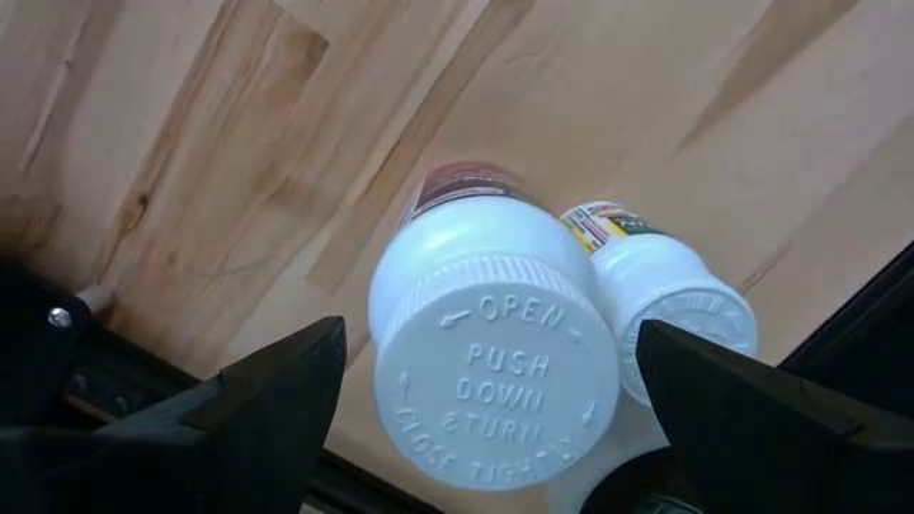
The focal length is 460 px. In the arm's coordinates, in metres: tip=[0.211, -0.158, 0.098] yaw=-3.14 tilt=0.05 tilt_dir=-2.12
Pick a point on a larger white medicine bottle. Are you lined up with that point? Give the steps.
Larger white medicine bottle: pixel (493, 363)
Going straight down, the gripper lands at: (498, 322)
Offset right in the image ≈ -0.001 m
Offset up in the image ≈ -0.012 m
Image right, in the arm's axes = (cos(yaw), sin(yaw)) = (cos(-3.14), sin(-3.14)) = (-1.000, -0.002)
Image up, in the arm's axes = (-sin(yaw), cos(yaw)) = (0.002, -1.000)
Move = offset right × image right + offset up × image up = -0.001 × (-1.000, -0.002) + (-0.012) × (0.002, -1.000) = (0.001, 0.012) m
New position = tip + move = (0.211, -0.158) + (0.001, 0.012) = (0.212, -0.146) m
Length of the move = √(0.001² + 0.012²) = 0.012 m
Lined up (within 0.02 m)? 0.012 < 0.02, so yes
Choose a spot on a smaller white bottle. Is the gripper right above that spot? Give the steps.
Smaller white bottle: pixel (664, 291)
Going straight down, the gripper lands at: (498, 322)
Offset right in the image ≈ 0.060 m
Offset up in the image ≈ -0.006 m, after correcting for the viewing angle (in raw pixels, the point is above the landing spot)
Image right, in the arm's axes = (cos(yaw), sin(yaw)) = (cos(-3.14), sin(-3.14)) = (-1.000, -0.002)
Image up, in the arm's axes = (-sin(yaw), cos(yaw)) = (0.002, -1.000)
Move = offset right × image right + offset up × image up = 0.060 × (-1.000, -0.002) + (-0.006) × (0.002, -1.000) = (-0.060, 0.006) m
New position = tip + move = (0.211, -0.158) + (-0.060, 0.006) = (0.151, -0.152) m
Length of the move = √((-0.060)² + 0.006²) = 0.060 m
Lined up (within 0.02 m)? 0.060 ≥ 0.02, so no
